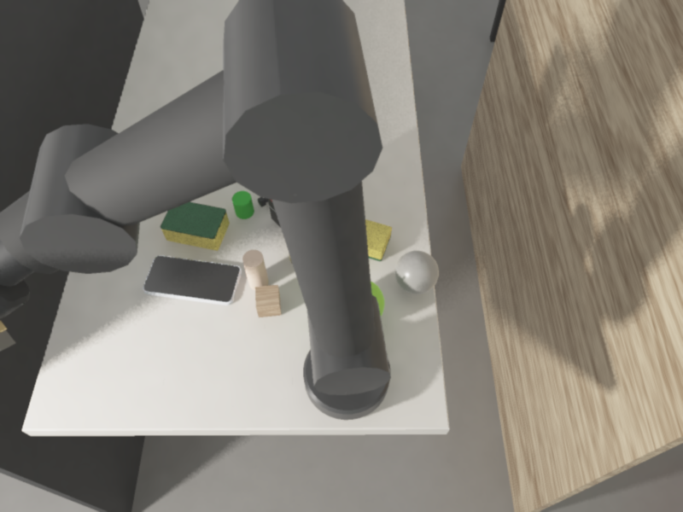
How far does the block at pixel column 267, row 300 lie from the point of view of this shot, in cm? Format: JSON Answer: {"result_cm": 82.5}
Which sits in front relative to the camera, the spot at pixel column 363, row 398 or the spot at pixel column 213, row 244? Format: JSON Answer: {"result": "spot at pixel column 363, row 398"}
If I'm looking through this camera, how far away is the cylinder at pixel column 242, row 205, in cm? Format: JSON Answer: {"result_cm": 91.3}
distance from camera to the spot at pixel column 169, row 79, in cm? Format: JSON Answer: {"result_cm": 113.0}
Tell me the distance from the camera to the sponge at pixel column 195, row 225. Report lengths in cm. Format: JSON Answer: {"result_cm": 88.9}
